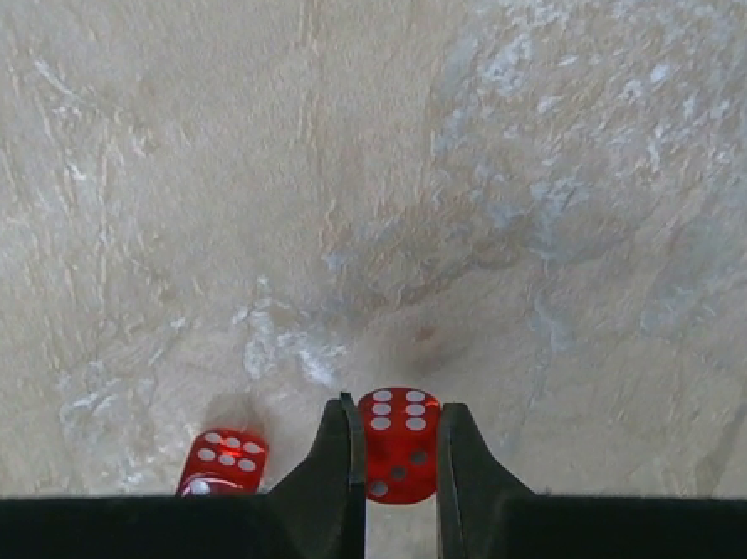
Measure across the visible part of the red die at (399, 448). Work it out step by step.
True size: about 2.3 cm
Edge pixels: (399, 388), (399, 504)
Apparent size = 504 - 388 = 116 px
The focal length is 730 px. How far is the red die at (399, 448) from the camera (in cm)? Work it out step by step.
Depth = focal length * true size / apparent size = 730 * 2.3 / 116 = 14.5 cm
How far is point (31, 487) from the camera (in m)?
0.180
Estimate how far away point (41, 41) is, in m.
0.149
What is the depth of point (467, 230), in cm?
16.5
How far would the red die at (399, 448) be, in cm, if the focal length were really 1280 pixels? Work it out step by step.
Depth = focal length * true size / apparent size = 1280 * 2.3 / 116 = 25.4 cm
